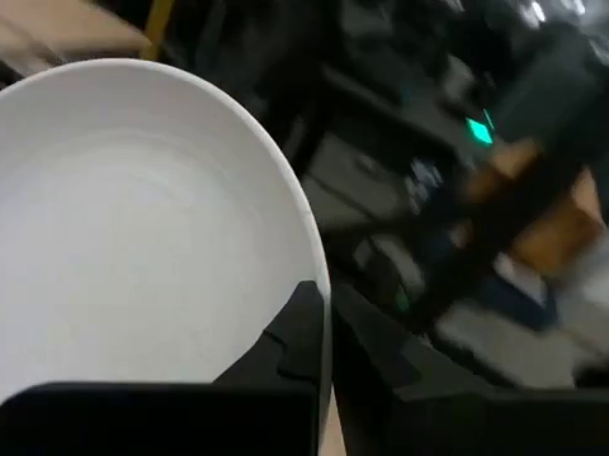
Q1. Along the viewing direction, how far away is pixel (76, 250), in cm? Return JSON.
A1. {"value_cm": 14.3}

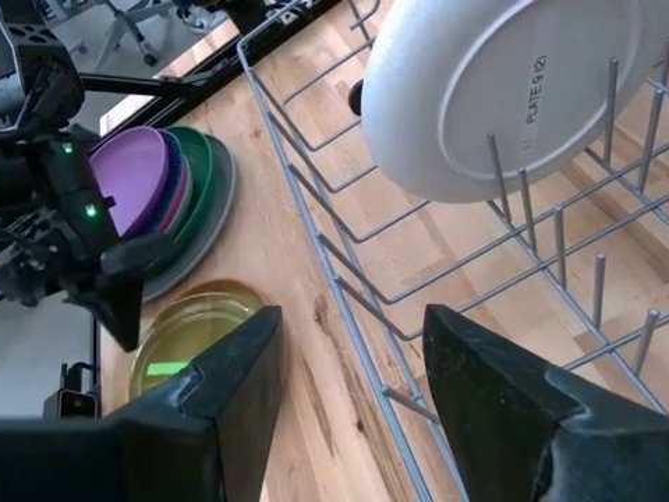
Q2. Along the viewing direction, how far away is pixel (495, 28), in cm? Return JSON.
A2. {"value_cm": 21.9}

